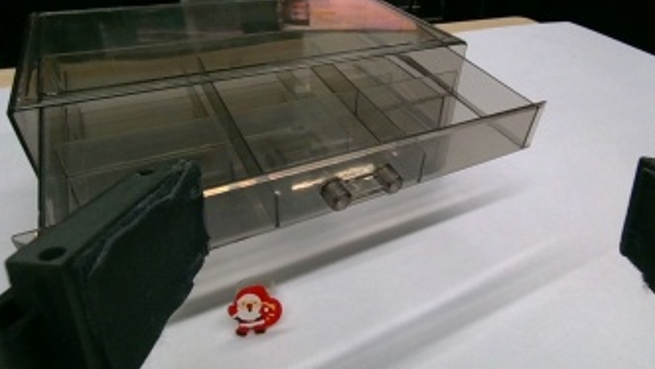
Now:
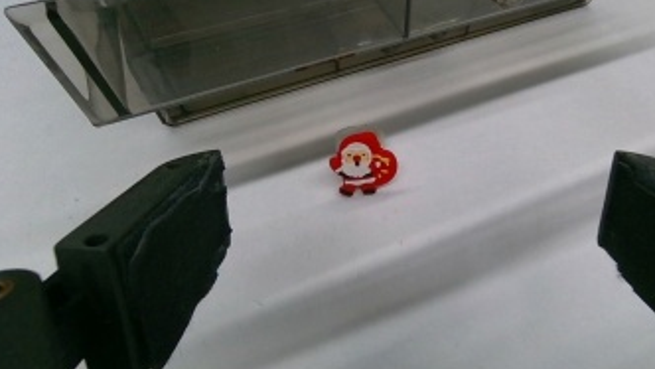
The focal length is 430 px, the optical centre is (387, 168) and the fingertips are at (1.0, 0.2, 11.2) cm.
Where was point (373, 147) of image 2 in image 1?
[262, 296]
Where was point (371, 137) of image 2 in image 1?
[261, 289]
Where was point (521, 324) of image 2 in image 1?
out of view
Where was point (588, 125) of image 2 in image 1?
[432, 269]
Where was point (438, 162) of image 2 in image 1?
[317, 304]
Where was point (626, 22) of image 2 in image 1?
[466, 186]
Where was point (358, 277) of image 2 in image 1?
out of view
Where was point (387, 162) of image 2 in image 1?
[273, 308]
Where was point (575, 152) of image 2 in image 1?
[421, 291]
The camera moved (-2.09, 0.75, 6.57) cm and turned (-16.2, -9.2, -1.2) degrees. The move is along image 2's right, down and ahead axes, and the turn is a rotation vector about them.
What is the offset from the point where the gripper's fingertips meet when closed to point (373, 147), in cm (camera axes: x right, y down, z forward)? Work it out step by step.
Match in image 1: (262, 296)
Lens distortion: small
Without the rotation = (262, 296) rotated by (16.2, 9.2, 1.2) degrees = (337, 167)
Parallax in x = 337 − 373 = -36 px
Pixels from centre = 337 − 387 = -50 px
Depth = (focal length × move right − pixels from centre × move ahead) / parallax = (430 × (-2.09) − (-50) × 6.57) / (-36) = (-898.7 − (-328.5)) / (-36) = -570.2 / (-36) = 15.8 cm
Right of the camera = (x − centre x) × depth / focal length = (373 − 387) × 15.8 / 430 = -0.5 cm
Down from the camera = (y − centre y) × depth / focal length = (147 − 168) × 15.8 / 430 = -0.8 cm
Offset = (right, down, depth) − fingertips = (-0.5, -0.8, 15.8) − (1.0, 0.2, 11.2) = (-1.5, -1.0, 4.6) cm
Would closing now pinch that exact spot? no
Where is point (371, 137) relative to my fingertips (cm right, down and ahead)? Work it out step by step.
Match in image 1: (261, 289)
Lens distortion: small
Without the rotation = (261, 289) rotated by (16.2, 9.2, 1.2) degrees = (336, 161)
Parallax in x = 336 − 371 = -35 px
Pixels from centre = 336 − 387 = -51 px
Depth = (focal length × move right − pixels from centre × move ahead) / parallax = (430 × (-2.09) − (-51) × 6.57) / (-35) = (-898.7 − (-335.07)) / (-35) = -563.63 / (-35) = 16.1 cm
Right of the camera = (x − centre x) × depth / focal length = (371 − 387) × 16.1 / 430 = -0.6 cm
Down from the camera = (y − centre y) × depth / focal length = (137 − 168) × 16.1 / 430 = -1.2 cm
Offset = (right, down, depth) − fingertips = (-0.6, -1.2, 16.1) − (1.0, 0.2, 11.2) = (-1.6, -1.4, 4.9) cm
Would closing now pinch that exact spot? no
